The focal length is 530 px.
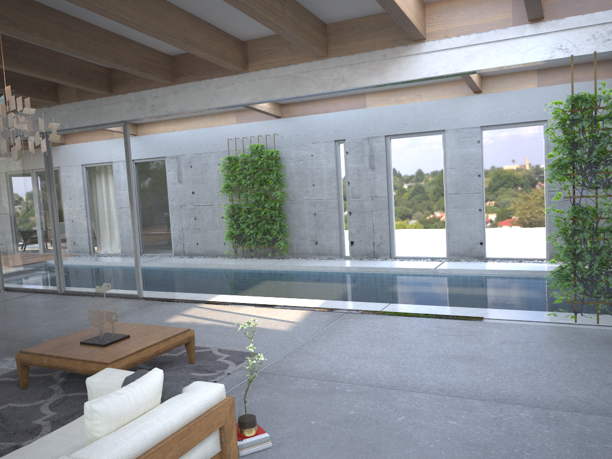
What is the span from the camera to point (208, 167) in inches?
493

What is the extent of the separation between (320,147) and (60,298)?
227 inches

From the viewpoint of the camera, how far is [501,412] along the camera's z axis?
12.0 feet

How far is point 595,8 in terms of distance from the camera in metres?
5.07

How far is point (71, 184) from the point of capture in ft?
28.7

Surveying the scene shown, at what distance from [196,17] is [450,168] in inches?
229

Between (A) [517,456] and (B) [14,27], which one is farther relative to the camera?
(B) [14,27]

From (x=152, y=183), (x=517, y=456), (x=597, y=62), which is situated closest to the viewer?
(x=517, y=456)

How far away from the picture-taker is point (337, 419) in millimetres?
3688

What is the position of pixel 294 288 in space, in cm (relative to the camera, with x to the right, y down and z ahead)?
(-19, 97, 865)

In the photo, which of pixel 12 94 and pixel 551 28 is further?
pixel 12 94

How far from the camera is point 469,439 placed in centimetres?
330

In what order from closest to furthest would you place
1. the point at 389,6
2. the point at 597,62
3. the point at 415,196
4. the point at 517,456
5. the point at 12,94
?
1. the point at 517,456
2. the point at 389,6
3. the point at 12,94
4. the point at 597,62
5. the point at 415,196

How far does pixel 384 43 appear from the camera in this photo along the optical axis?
6012 millimetres

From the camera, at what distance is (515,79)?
9459 millimetres

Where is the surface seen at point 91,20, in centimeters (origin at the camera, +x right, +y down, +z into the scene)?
(-243, -238, 602)

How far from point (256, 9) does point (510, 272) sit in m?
6.13

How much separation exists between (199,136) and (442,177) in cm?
577

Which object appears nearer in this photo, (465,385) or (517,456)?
(517,456)

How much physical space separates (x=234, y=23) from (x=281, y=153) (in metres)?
5.46

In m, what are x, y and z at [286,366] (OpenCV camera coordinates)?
(-0.18, 1.24, 4.83)

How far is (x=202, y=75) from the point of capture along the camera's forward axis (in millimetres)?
7159

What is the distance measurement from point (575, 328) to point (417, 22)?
3.55m
